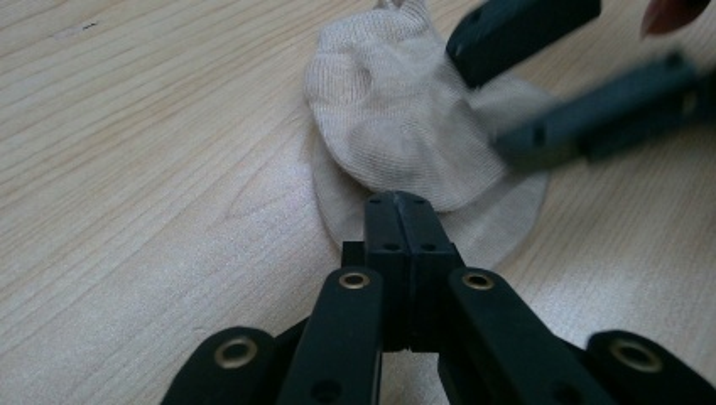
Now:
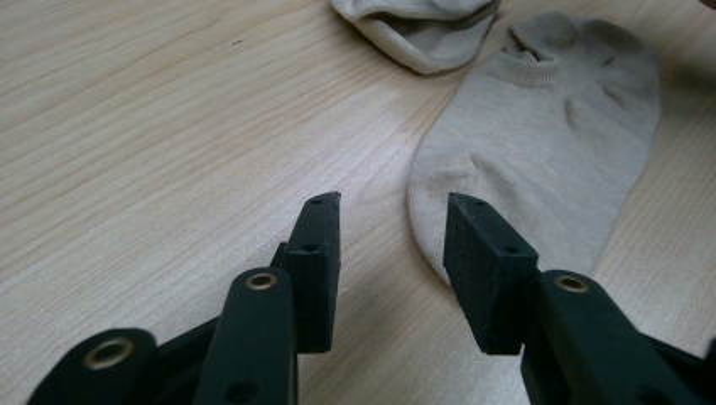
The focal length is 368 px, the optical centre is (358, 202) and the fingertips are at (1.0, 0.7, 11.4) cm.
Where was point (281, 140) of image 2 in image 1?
[134, 145]
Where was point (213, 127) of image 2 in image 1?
[46, 133]
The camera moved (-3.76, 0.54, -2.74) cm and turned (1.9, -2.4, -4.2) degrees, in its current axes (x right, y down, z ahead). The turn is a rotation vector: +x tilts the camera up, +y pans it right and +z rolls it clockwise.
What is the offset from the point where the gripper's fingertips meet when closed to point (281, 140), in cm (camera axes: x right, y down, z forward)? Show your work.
Same point in image 1: (134, 145)
Lens distortion: small
Corrected for the turn = (134, 145) rotated by (-1.9, 2.4, 4.2) degrees = (160, 143)
Parallax in x = 160 - 281 = -121 px
Pixels from centre = 160 - 358 = -198 px
Depth = (focal length · move right - pixels from centre · move ahead) / parallax = (368 · (-3.76) - (-198) · (-2.74)) / (-121) = (-1383.68 - 542.52) / (-121) = -1926.2 / (-121) = 15.9 cm
Right of the camera = (x - centre x) · depth / focal length = (281 - 358) · 15.9 / 368 = -3.3 cm
Down from the camera = (y - centre y) · depth / focal length = (140 - 202) · 15.9 / 368 = -2.7 cm
From the fingertips = (right, down, depth) - fingertips = (-3.3, -2.7, 15.9) - (1.0, 0.7, 11.4) = (-4.3, -3.4, 4.5) cm
Would closing now pinch that exact spot? no
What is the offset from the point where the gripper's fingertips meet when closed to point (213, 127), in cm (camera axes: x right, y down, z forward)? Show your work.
Same point in image 1: (46, 133)
Lens distortion: small
Corrected for the turn = (46, 133) rotated by (-1.9, 2.4, 4.2) degrees = (79, 126)
Parallax in x = 79 - 213 = -134 px
Pixels from centre = 79 - 358 = -279 px
Depth = (focal length · move right - pixels from centre · move ahead) / parallax = (368 · (-3.76) - (-279) · (-2.74)) / (-134) = (-1383.68 - 764.46) / (-134) = -2148.14 / (-134) = 16.0 cm
Right of the camera = (x - centre x) · depth / focal length = (213 - 358) · 16.0 / 368 = -6.3 cm
Down from the camera = (y - centre y) · depth / focal length = (127 - 202) · 16.0 / 368 = -3.3 cm
From the fingertips = (right, down, depth) - fingertips = (-6.3, -3.3, 16.0) - (1.0, 0.7, 11.4) = (-7.3, -4.0, 4.6) cm
Would closing now pinch that exact spot? no
